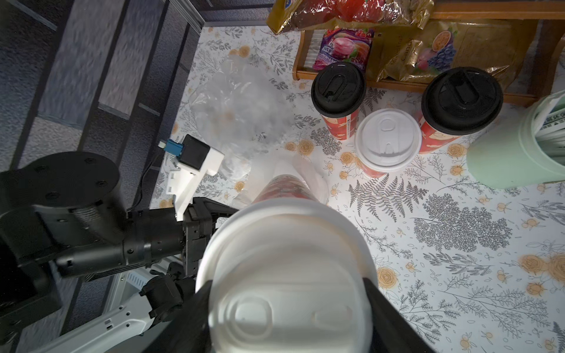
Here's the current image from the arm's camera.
Query: What's the spatial distance between the point at (86, 221) and the black-lidded cup at (338, 87)?
Result: 33.8 cm
Query: What distance separates the point at (377, 220) from the white-lidded cup at (387, 138)?
Result: 21.3 cm
Query: I need to know: is the pale green straw cup at (507, 158) over 10 cm from the camera?
Result: yes
Query: Find the distance between the point at (221, 34) and the pale green straw cup at (507, 158).
Result: 78.0 cm
Query: Report the depth value at the black-lidded cup at (338, 87).
Result: 31.5 cm
Query: Which is closer to the camera if you compare the point at (221, 34) and the white-lidded cup at (387, 138)?
Result: the white-lidded cup at (387, 138)
Query: Is the point at (512, 109) less than 20 cm from the camera?
Result: no
